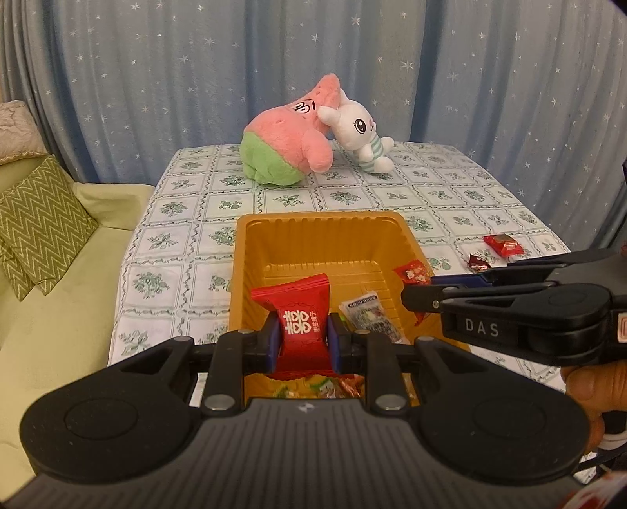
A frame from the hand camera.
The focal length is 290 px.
Pixel (x=460, y=144) sits 31 inches from the camera.
Given pixel (x=526, y=168) and pixel (x=395, y=231), the farther one from the lens is pixel (x=526, y=168).
Looking through the camera, pixel (x=265, y=340) is about 4 inches away.
Behind pixel (x=451, y=318), at a greater camera distance, sits pixel (x=439, y=249), by 11 inches.
